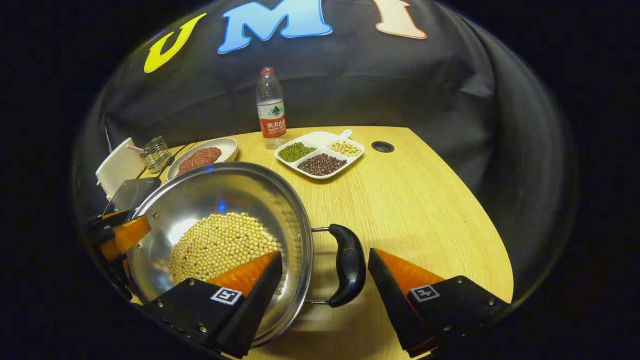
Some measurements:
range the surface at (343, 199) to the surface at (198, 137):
61.5 centimeters
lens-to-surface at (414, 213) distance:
21.0 centimeters
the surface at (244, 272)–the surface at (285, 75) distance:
51.6 centimeters
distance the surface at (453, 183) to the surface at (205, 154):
58.0 centimeters
